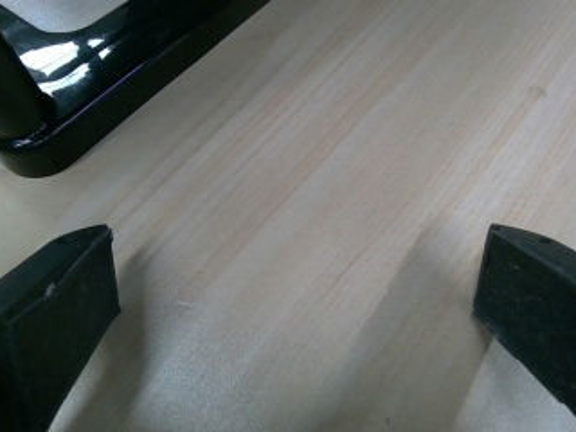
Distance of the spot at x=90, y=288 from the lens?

2.8in

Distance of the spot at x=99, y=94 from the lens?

4.3in

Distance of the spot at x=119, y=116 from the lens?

4.6in

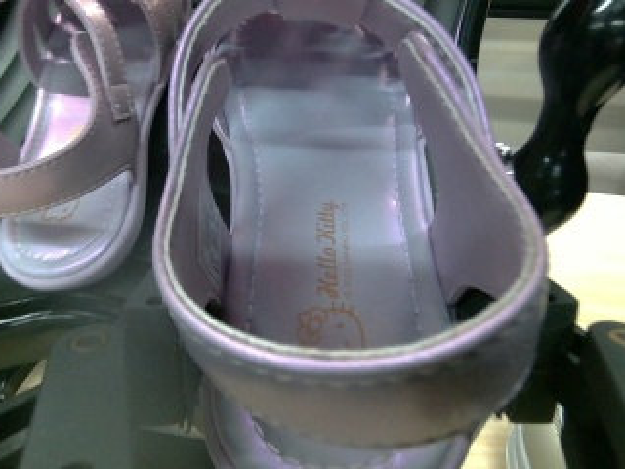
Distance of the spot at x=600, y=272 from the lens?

12.9in

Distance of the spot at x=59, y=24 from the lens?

7.4in

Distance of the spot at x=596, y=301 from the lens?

11.9in

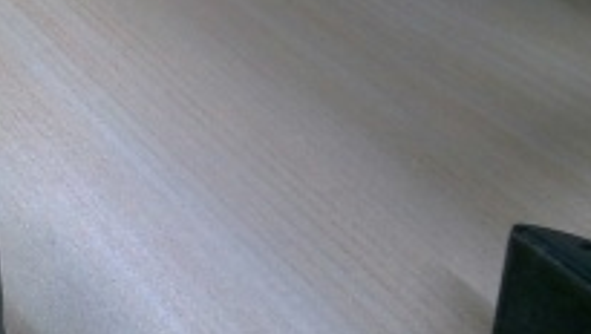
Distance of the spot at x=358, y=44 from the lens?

5.5in

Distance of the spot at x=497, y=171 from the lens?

5.0in

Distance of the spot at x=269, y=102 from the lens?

5.1in

